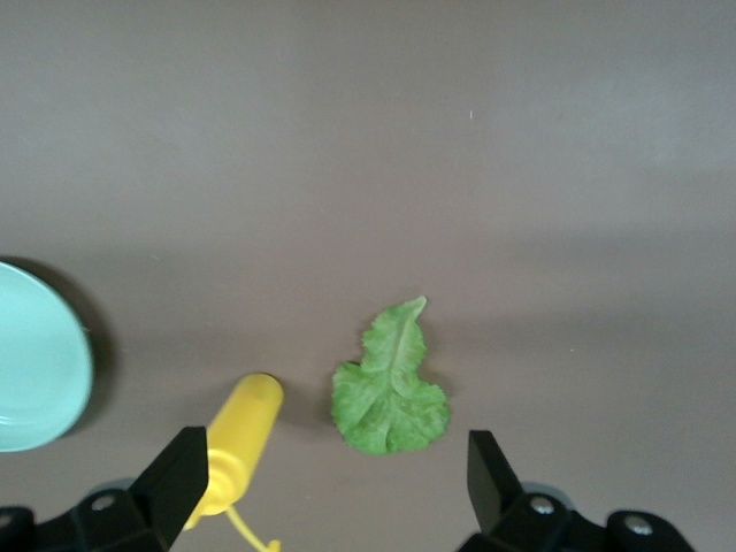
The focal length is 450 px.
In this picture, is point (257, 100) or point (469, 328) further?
point (469, 328)

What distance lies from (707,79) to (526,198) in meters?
0.178

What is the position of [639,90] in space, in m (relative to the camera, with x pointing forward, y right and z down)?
(0.378, 0.231, -0.161)

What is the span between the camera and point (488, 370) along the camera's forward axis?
43.9 centimetres

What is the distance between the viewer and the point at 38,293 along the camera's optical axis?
41.8cm

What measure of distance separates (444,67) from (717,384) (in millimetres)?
407

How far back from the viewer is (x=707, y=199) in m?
0.398

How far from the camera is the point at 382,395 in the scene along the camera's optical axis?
0.431 meters

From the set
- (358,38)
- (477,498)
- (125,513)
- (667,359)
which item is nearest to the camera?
(125,513)

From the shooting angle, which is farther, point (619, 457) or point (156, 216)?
point (619, 457)

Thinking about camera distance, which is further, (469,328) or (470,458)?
(469,328)

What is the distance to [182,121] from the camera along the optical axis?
38.9 centimetres

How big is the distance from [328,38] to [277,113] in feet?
0.246

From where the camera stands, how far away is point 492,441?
0.135 metres

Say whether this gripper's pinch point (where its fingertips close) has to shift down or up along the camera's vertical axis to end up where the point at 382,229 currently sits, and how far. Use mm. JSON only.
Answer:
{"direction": "up", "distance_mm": 104}

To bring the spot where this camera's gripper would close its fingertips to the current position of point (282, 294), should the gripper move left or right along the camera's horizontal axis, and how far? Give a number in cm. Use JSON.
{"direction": "left", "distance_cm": 7.3}

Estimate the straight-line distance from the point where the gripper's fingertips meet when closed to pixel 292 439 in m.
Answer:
0.323

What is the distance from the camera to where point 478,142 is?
390mm

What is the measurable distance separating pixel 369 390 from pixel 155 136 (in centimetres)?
30.3

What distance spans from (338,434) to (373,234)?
8.27 inches

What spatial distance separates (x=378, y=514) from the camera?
480 mm

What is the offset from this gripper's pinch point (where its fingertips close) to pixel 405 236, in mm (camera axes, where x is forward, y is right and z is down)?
(246, 42, -98)

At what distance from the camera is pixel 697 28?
367 mm

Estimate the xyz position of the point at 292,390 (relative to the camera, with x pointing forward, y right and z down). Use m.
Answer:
(0.447, -0.079, 0.113)

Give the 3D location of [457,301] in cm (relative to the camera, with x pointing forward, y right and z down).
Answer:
(42.3, 8.2, 2.3)

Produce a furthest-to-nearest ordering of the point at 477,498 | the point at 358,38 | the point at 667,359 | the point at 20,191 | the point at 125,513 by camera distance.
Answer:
the point at 667,359
the point at 20,191
the point at 358,38
the point at 477,498
the point at 125,513

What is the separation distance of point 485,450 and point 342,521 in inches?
16.38
